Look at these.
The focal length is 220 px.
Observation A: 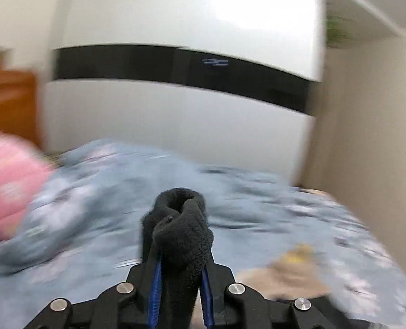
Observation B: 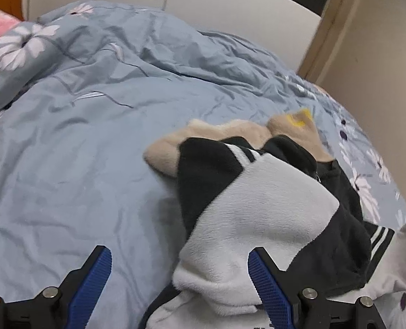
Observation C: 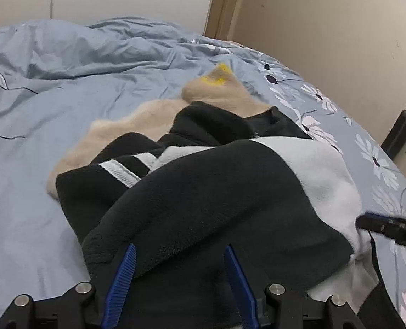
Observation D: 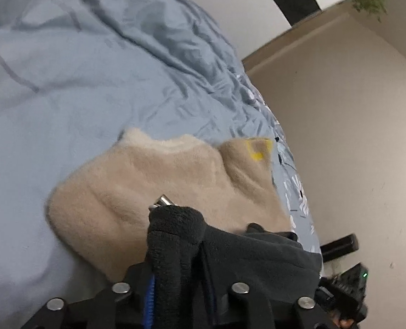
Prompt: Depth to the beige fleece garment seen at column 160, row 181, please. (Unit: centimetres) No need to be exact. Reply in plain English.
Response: Close to 24 cm.

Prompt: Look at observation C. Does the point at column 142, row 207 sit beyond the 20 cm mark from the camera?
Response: Nope

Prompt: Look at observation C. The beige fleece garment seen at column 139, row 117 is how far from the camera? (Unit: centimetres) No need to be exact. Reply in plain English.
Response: It's roughly 34 cm from the lens.

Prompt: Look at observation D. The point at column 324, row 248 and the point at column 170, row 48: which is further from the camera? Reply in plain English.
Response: The point at column 324, row 248 is more distant.

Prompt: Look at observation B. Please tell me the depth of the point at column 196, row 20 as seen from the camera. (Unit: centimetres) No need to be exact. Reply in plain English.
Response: The point at column 196, row 20 sits about 120 cm away.

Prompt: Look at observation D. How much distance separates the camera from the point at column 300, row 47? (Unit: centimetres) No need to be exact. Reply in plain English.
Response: About 245 cm from the camera.

